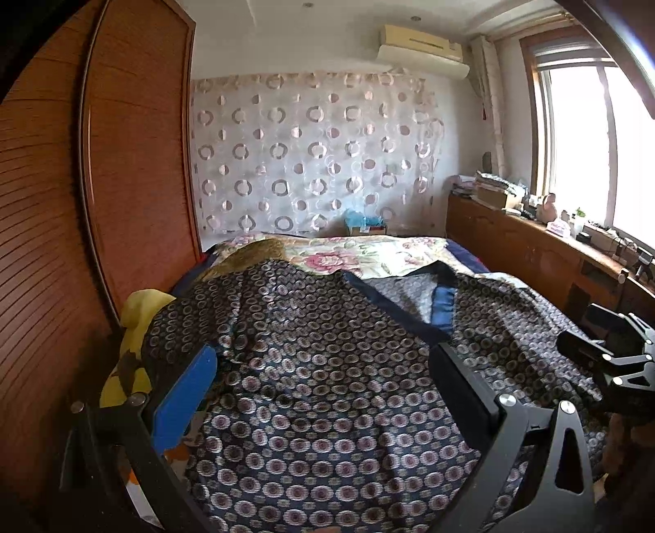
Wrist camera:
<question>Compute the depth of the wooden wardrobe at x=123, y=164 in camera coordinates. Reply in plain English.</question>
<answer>Close to 58.5 centimetres.</answer>
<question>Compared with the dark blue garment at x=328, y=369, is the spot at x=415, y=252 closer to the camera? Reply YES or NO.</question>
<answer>NO</answer>
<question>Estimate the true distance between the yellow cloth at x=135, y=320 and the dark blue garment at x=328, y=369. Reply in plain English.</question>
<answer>I'd say 43.9 centimetres.</answer>
